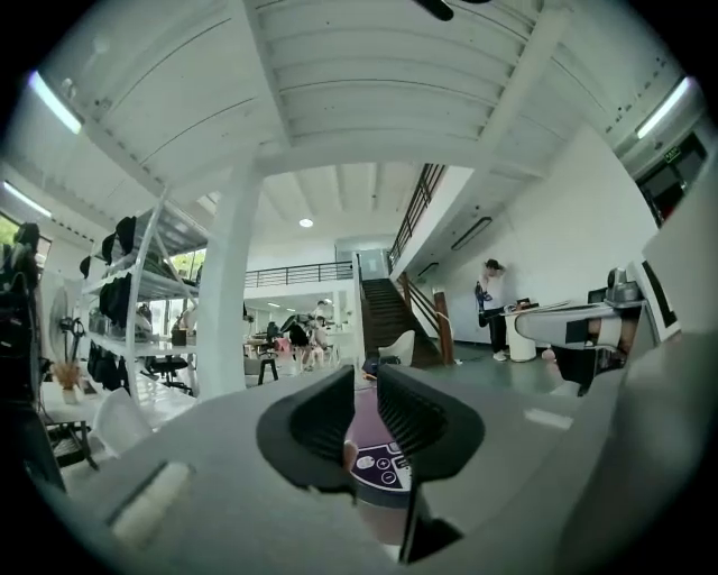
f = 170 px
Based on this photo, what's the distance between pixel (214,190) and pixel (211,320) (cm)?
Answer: approximately 148.7 centimeters
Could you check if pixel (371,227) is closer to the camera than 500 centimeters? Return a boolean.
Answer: false
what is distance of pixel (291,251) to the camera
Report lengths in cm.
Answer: approximately 665.8 centimeters
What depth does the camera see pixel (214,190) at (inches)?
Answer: approximately 52.9 inches
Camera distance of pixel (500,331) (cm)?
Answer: approximately 218.0 centimeters
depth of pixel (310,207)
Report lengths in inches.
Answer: approximately 244.3 inches
